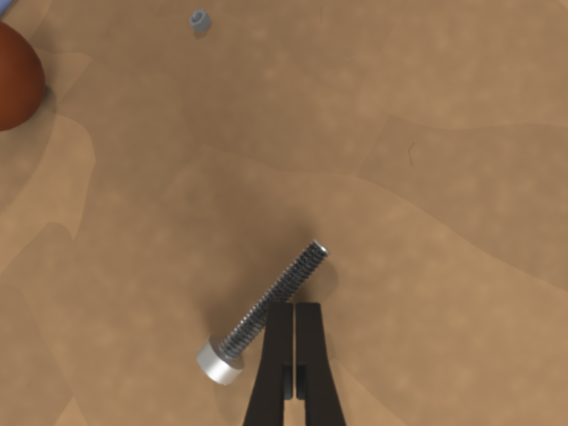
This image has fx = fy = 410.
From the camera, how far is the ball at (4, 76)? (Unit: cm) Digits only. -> 22.0
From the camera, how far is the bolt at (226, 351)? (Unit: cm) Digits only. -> 13.1
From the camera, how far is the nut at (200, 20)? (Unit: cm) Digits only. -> 20.6
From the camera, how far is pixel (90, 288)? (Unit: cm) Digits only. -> 18.4
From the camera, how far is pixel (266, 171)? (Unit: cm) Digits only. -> 16.1
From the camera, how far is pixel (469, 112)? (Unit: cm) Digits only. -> 13.1
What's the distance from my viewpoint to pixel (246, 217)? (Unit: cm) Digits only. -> 15.8
